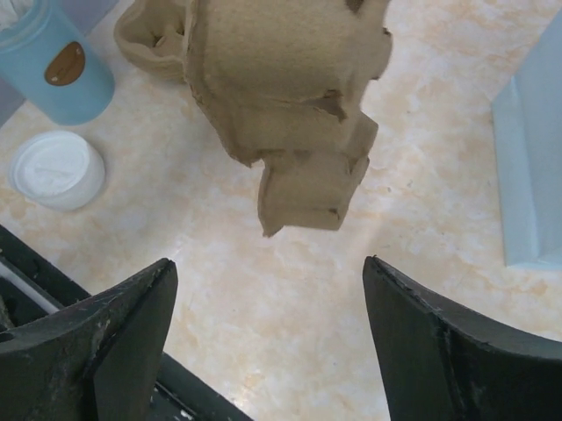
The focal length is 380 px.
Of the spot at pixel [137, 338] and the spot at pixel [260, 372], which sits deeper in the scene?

spot at pixel [260, 372]

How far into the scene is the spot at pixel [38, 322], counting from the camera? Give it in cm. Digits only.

8.5

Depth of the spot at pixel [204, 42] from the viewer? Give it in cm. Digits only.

11.5

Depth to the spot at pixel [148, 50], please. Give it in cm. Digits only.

44.9

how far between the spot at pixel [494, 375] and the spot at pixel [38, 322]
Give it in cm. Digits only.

9.4

